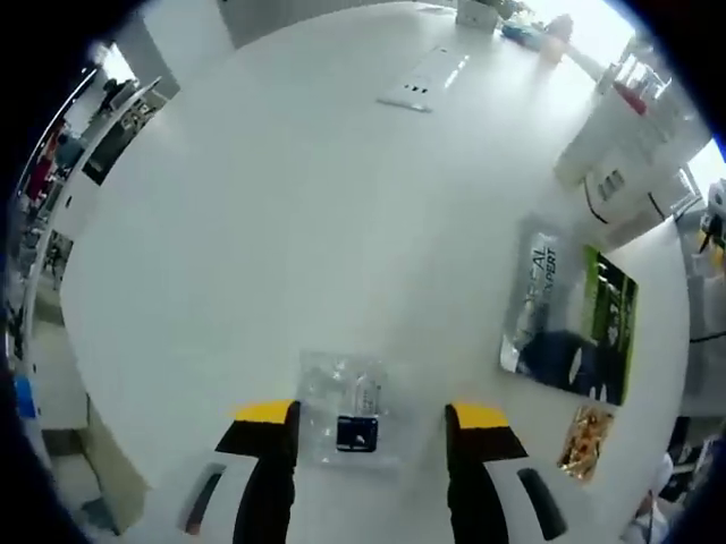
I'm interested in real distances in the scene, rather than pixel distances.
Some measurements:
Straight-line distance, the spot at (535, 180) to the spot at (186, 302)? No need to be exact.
about 28 cm
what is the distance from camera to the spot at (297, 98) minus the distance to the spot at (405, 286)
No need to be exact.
about 5 cm
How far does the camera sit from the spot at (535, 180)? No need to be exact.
about 15 cm
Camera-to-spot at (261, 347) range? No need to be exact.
about 12 cm
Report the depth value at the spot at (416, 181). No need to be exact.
about 15 cm
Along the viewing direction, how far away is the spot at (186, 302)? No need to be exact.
about 13 cm
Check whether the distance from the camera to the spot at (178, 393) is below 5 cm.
no
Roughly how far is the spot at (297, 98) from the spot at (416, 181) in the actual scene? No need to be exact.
about 17 cm
